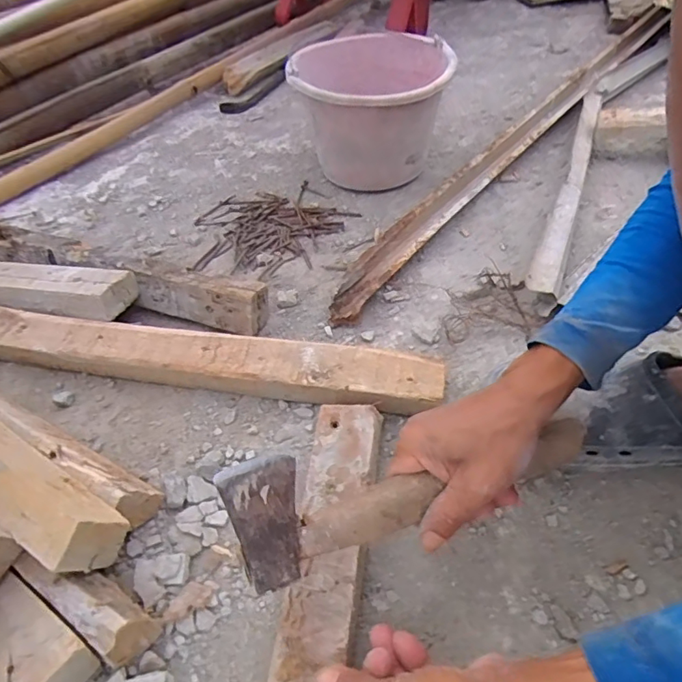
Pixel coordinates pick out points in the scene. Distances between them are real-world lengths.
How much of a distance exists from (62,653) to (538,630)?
0.323m

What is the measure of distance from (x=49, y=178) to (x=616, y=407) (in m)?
0.934

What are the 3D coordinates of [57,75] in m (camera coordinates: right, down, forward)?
(-0.614, -0.575, 1.134)

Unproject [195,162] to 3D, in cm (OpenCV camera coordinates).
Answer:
(-25.2, -31.0, 90.8)

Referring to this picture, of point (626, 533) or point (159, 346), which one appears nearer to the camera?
point (626, 533)

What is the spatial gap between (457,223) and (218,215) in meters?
0.349

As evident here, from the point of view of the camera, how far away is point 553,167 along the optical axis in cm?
79.3

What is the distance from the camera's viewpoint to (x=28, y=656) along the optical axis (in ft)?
1.120

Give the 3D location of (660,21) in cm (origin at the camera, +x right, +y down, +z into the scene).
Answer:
(66.1, -66.1, 108.3)

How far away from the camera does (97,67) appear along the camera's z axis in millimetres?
1166

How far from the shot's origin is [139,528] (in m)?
0.443

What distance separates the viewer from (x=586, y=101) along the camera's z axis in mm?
867

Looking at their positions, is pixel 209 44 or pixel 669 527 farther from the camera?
pixel 209 44

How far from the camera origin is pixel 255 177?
84.6 cm

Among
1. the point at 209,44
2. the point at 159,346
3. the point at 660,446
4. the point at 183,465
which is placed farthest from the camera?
the point at 209,44

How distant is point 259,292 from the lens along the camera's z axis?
1.870ft

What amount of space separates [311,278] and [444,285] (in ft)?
0.544

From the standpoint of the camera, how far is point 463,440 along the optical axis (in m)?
0.346

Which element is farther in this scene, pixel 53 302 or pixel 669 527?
pixel 53 302

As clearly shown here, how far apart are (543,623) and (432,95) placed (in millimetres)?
587

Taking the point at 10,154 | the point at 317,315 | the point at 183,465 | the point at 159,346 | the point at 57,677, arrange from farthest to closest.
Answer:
the point at 10,154, the point at 317,315, the point at 159,346, the point at 183,465, the point at 57,677

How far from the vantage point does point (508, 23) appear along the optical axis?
50.36 inches

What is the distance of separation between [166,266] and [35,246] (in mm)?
199
